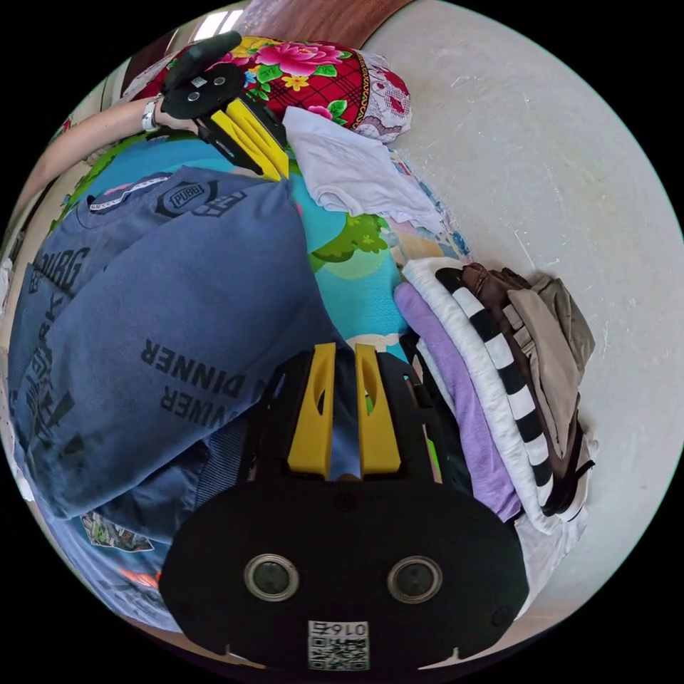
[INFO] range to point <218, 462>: 11 cm.
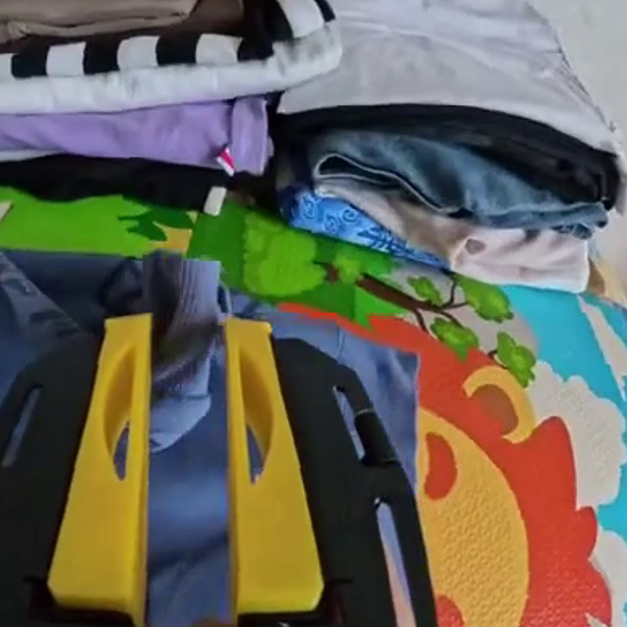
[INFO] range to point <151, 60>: 28 cm.
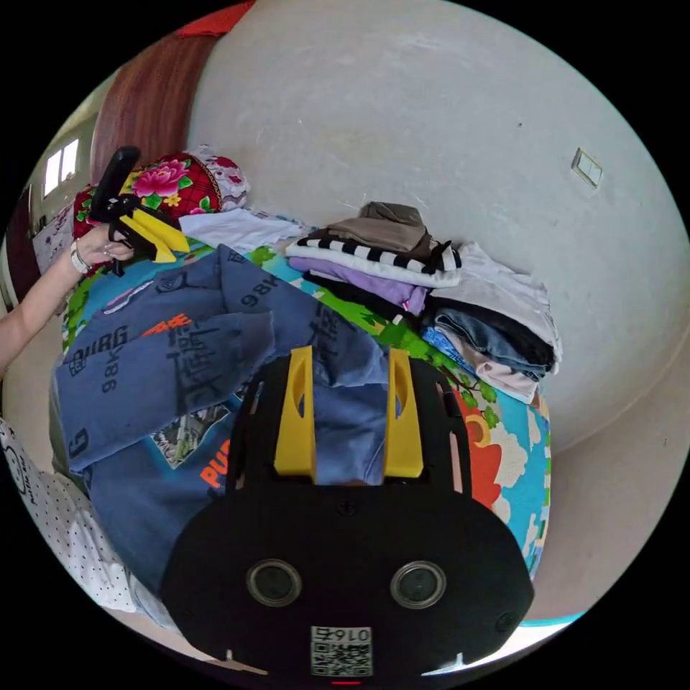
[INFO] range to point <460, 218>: 44 cm.
